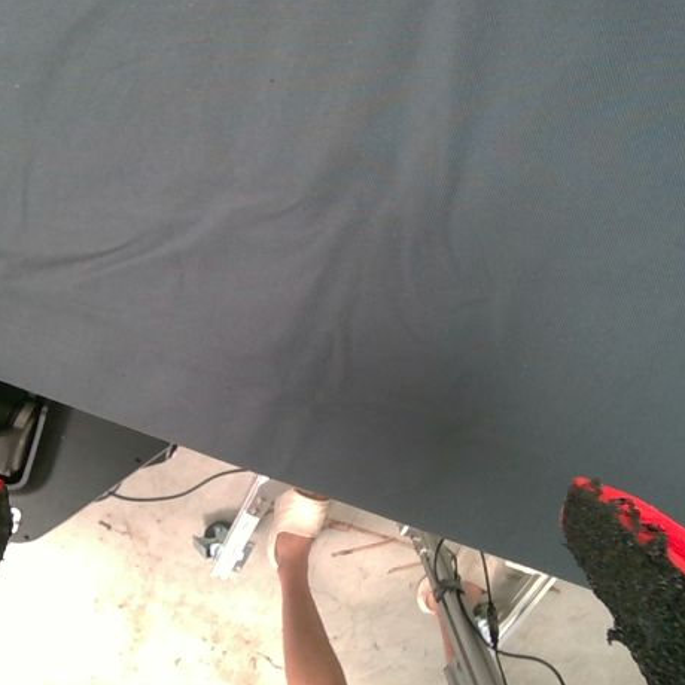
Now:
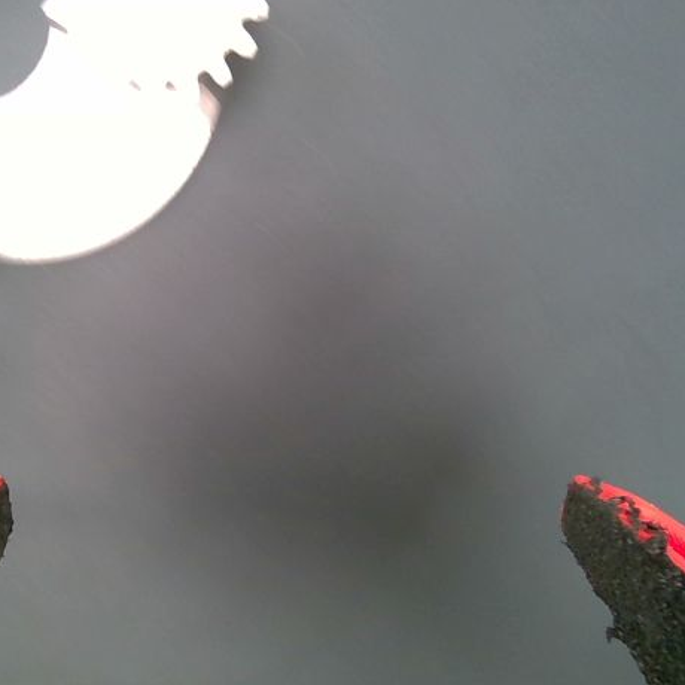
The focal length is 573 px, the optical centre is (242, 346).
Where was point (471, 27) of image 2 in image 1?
out of view
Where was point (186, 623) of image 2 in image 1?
[71, 132]
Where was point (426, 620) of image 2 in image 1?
[290, 81]
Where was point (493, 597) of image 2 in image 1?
[348, 39]
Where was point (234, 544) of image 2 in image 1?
[90, 30]
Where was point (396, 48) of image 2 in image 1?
out of view
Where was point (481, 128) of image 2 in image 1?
out of view
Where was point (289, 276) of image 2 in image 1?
out of view
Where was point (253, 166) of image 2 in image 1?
out of view
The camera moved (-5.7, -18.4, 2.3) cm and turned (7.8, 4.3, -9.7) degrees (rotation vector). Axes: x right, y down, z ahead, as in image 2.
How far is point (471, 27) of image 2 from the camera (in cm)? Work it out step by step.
Same point in image 1: out of view, so can't triangulate
Depth by eye ≈ 17.6 cm
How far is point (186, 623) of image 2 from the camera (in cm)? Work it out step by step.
Same point in image 1: (71, 132)
Lens distortion: small
Without the rotation = (71, 132) rotated by (-7.8, -4.3, 9.7) degrees = (63, 185)
Disparity in y = 185 − 623 = -438 px
Pixels from centre = 185 − 346 = -161 px
Depth = (focal length × move down − pixels from centre × move ahead) / disparity = (573 × (-18.4) − (-161) × 2.3) / (-438) = (-10543.2 − (-370.3)) / (-438) = -10172.9 / (-438) = 23.2 cm
